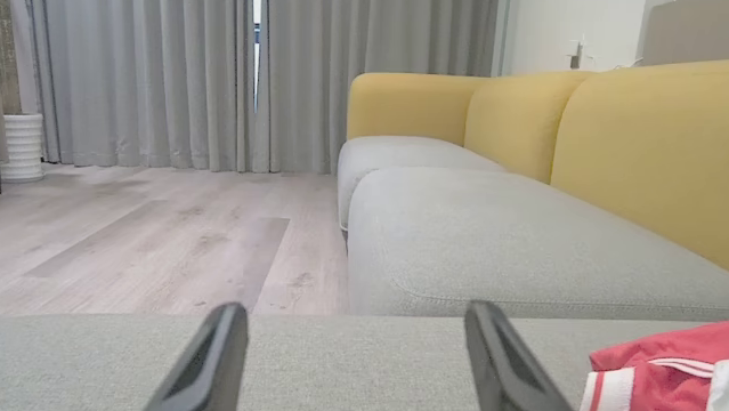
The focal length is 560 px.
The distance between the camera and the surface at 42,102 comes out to 3.64 metres.
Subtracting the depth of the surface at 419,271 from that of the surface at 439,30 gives 2.93 metres.
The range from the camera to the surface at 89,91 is 3.64 metres.
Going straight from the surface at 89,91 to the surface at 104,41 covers 0.33 metres.
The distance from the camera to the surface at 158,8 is 3.59 metres.
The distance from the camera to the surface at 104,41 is 3.61 metres.
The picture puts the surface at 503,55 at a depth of 3.47 metres.
